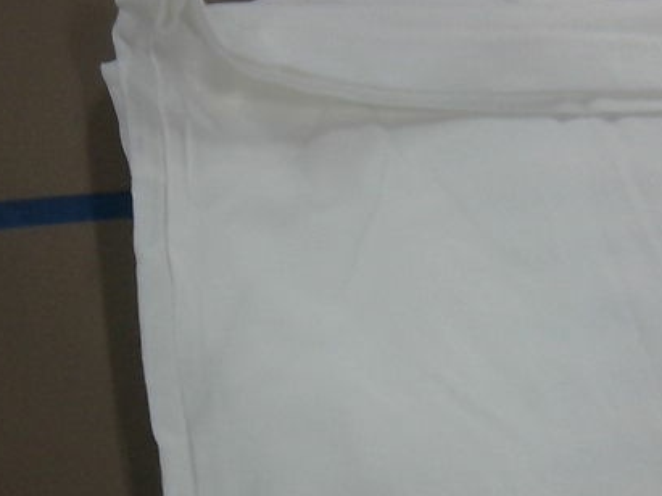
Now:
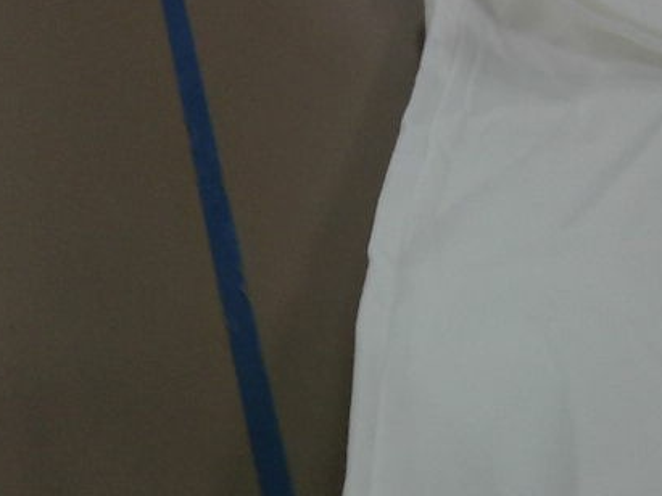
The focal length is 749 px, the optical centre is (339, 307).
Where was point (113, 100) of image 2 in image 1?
out of view
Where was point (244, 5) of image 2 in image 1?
out of view
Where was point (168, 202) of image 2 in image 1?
out of view
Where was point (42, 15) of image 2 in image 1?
out of view
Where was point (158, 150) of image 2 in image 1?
out of view
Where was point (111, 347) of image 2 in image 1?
out of view
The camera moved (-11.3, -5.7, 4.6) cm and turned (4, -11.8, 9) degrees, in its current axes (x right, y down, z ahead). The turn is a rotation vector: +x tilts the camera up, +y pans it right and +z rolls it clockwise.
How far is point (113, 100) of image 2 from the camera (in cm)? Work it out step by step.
Same point in image 1: out of view, so can't triangulate
Depth ≈ 29.4 cm
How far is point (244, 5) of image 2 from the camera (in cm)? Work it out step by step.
Same point in image 1: out of view, so can't triangulate
Depth ≈ 30.8 cm
